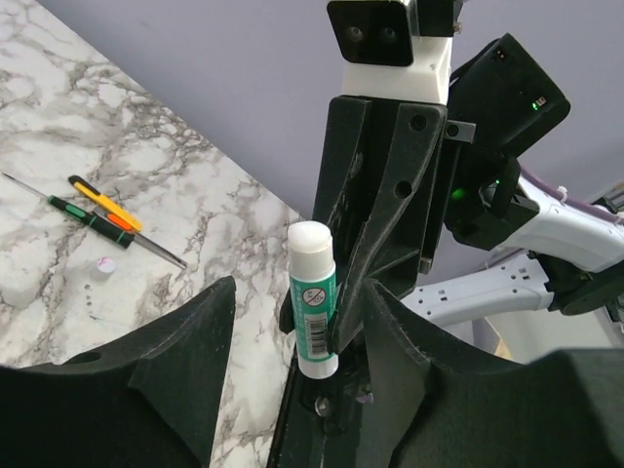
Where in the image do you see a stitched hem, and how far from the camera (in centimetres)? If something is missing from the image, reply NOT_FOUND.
NOT_FOUND
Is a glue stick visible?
yes
